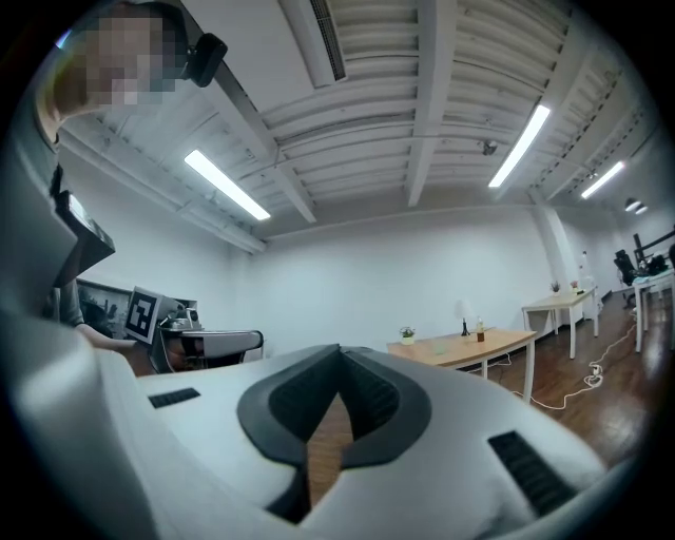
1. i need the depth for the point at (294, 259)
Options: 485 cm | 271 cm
271 cm
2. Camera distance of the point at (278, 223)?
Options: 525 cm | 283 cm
283 cm
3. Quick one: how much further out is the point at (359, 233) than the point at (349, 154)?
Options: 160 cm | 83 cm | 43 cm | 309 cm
83 cm
